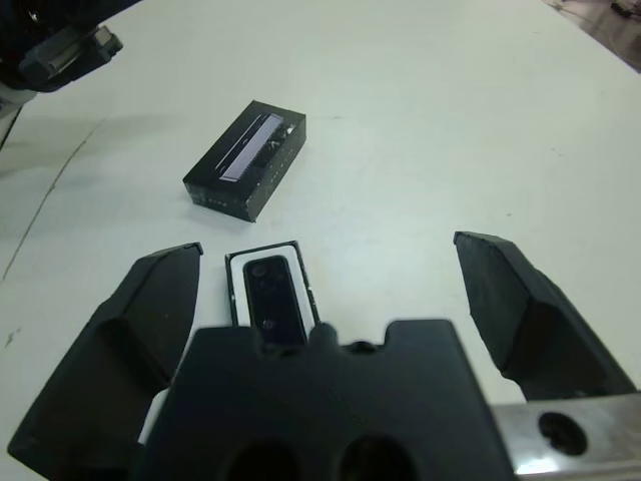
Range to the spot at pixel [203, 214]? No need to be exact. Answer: 0.24 metres
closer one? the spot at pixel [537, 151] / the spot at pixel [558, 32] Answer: the spot at pixel [537, 151]
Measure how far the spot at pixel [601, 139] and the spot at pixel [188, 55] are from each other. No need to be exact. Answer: 0.50 metres
